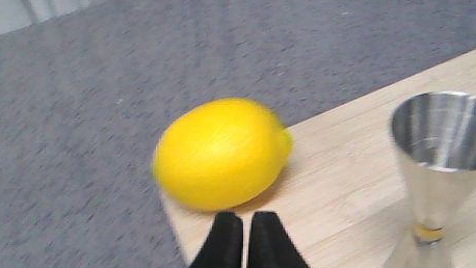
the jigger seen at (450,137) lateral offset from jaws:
3.6 inches to the right
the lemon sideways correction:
0.5 inches to the left
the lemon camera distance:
11.8 inches
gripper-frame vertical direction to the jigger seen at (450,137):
down
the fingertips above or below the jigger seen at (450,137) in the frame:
below
